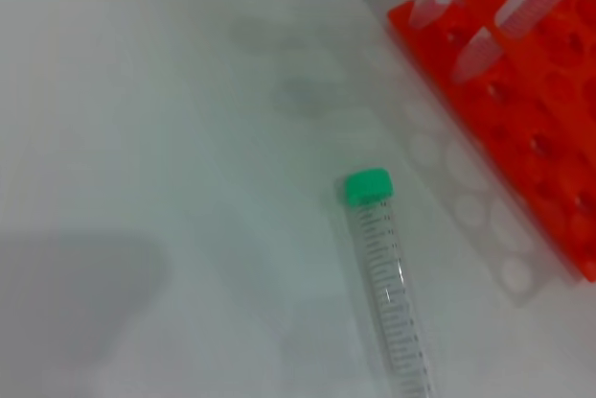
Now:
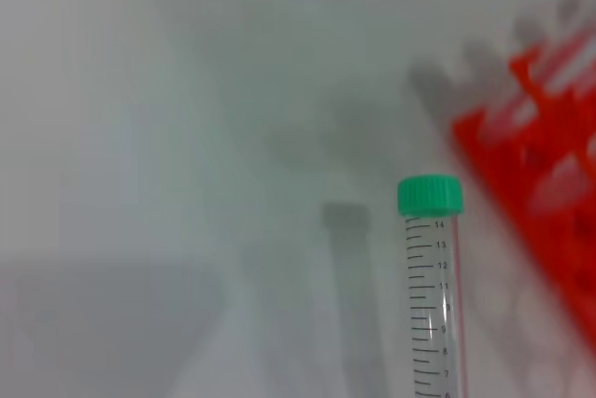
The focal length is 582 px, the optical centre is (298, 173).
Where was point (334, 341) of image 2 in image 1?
[301, 189]
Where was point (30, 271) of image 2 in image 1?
[46, 142]
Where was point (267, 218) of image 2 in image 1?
[238, 95]
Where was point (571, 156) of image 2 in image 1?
[484, 30]
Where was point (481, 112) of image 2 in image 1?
[411, 1]
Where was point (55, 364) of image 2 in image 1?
[77, 212]
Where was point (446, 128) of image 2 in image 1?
[383, 17]
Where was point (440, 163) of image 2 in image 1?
[380, 47]
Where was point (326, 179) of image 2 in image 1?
[285, 63]
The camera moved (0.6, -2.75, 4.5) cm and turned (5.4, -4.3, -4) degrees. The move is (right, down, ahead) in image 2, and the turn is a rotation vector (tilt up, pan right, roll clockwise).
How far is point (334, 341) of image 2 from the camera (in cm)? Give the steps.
Same point in image 1: (301, 189)
Lens distortion: small
With the camera's turn undone = (301, 189) rotated by (-5.4, 4.3, 4) degrees = (342, 246)
Disparity in y = 246 − 341 = -95 px
Pixels from centre = 246 − 173 = 73 px
Depth = (focal length × move down − pixels from centre × move ahead) ÷ disparity = (582 × (-2.75) − 73 × 4.5) ÷ (-95) = (-1600.5 − 328.5) ÷ (-95) = -1929 ÷ (-95) = 20.3 cm
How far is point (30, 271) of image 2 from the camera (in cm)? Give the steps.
Same point in image 1: (46, 142)
Lens distortion: small
With the camera's turn undone = (46, 142) rotated by (-5.4, 4.3, 4) degrees = (98, 181)
Disparity in y = 181 − 271 = -90 px
Pixels from centre = 181 − 173 = 8 px
Depth = (focal length × move down − pixels from centre × move ahead) ÷ disparity = (582 × (-2.75) − 8 × 4.5) ÷ (-90) = (-1600.5 − 36) ÷ (-90) = -1636.5 ÷ (-90) = 18.2 cm
